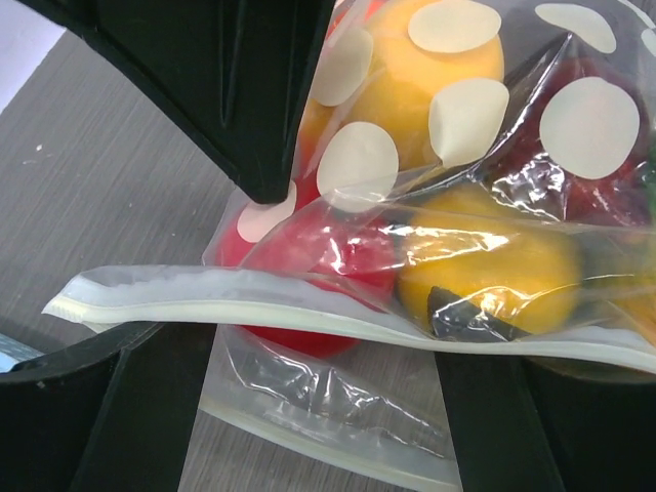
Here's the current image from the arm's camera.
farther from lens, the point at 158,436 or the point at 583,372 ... point at 158,436
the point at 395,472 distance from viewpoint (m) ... 0.178
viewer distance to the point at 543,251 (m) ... 0.116
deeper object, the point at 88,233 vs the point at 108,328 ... point at 88,233
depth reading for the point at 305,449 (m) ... 0.192
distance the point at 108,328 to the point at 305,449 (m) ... 0.124
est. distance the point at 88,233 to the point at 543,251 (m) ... 0.323
